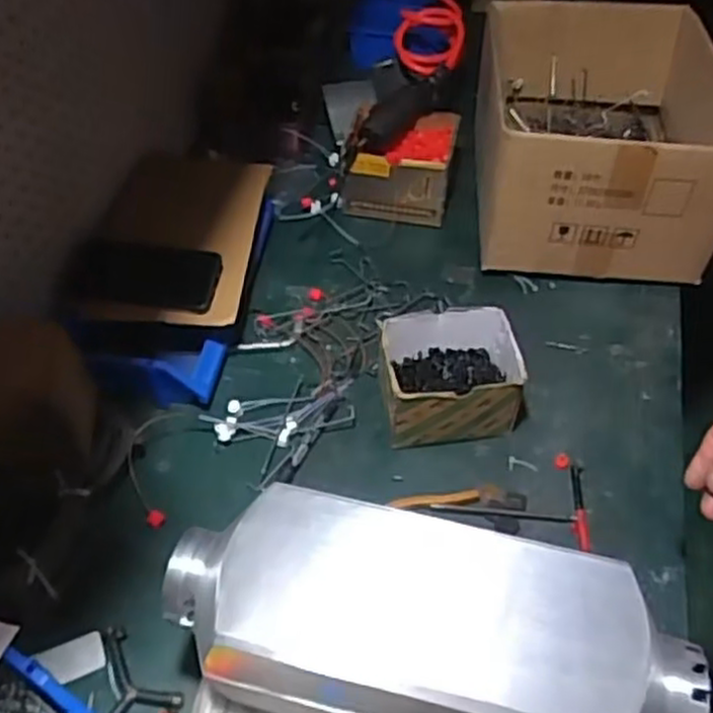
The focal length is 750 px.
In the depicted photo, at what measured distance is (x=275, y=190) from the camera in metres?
1.10

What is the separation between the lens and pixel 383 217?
1076 mm

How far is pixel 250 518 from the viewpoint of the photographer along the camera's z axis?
55.3 centimetres

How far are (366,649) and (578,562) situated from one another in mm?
163

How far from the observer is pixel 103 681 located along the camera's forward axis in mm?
665

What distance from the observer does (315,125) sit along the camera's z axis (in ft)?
3.90

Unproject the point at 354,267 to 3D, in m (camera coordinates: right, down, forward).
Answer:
(-0.002, -0.120, 1.011)

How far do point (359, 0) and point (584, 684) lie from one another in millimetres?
1245

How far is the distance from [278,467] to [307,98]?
2.097 ft

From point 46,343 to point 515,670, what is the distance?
0.53m

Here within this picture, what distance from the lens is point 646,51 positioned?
1094mm

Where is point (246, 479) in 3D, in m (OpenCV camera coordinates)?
(-0.117, 0.131, 0.796)

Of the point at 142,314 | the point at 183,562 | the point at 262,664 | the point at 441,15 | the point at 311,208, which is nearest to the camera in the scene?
the point at 262,664

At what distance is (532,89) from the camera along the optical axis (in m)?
1.17

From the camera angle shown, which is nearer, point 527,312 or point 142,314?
point 142,314

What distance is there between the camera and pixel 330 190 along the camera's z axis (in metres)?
1.09

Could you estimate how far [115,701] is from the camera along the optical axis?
25.72 inches

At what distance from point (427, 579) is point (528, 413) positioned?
0.37 metres

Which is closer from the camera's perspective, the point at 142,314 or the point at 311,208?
the point at 142,314

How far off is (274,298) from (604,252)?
426 millimetres

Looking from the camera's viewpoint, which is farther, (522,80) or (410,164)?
(522,80)

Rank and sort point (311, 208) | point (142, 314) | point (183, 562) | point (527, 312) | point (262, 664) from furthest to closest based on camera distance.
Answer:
point (311, 208), point (527, 312), point (142, 314), point (183, 562), point (262, 664)

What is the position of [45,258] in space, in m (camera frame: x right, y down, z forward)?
(-0.367, -0.115, 0.880)
